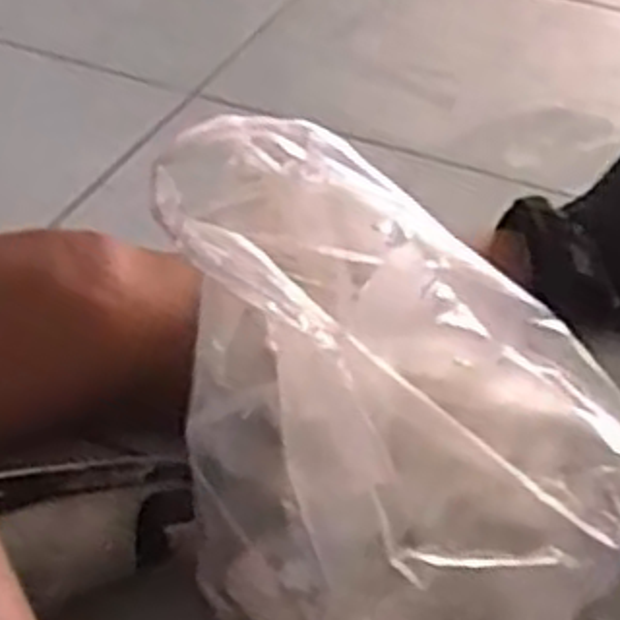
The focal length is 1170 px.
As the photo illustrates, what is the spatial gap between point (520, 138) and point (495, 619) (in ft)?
1.960

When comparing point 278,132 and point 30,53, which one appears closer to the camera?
point 278,132

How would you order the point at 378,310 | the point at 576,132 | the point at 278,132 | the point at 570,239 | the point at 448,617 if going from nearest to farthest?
the point at 448,617 → the point at 378,310 → the point at 278,132 → the point at 570,239 → the point at 576,132

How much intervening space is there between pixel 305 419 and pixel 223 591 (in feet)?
0.243

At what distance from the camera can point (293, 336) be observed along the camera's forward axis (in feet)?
1.450

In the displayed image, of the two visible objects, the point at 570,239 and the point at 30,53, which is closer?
the point at 570,239

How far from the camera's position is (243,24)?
1109 mm

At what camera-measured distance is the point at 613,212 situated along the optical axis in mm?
776

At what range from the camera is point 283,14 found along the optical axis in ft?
3.746

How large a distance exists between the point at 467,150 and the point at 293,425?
56.1 centimetres

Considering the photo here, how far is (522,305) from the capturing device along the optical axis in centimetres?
55.8

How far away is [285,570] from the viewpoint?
45.1cm

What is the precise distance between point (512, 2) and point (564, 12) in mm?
57

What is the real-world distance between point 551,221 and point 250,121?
0.261 meters

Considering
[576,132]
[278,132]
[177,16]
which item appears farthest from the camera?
[177,16]

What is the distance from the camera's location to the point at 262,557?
0.450 m

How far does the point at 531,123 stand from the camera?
994 mm

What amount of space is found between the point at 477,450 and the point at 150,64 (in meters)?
0.674

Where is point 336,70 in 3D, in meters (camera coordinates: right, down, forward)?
(0.023, -0.216, 1.057)

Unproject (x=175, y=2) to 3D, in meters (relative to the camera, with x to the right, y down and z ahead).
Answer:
(-0.133, -0.303, 1.146)

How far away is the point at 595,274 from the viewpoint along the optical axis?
74.7 centimetres

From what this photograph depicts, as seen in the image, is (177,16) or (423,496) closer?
(423,496)

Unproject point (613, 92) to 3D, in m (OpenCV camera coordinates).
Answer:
(0.274, -0.198, 1.084)
